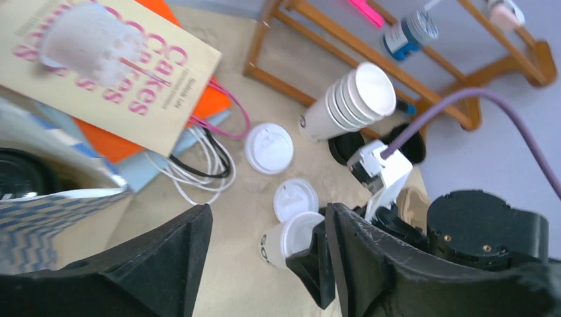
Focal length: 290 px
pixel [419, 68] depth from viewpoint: 64.0 cm
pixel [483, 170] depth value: 66.1 cm
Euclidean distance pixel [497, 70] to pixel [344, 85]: 41.2 cm
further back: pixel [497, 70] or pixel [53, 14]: Pixel [497, 70]
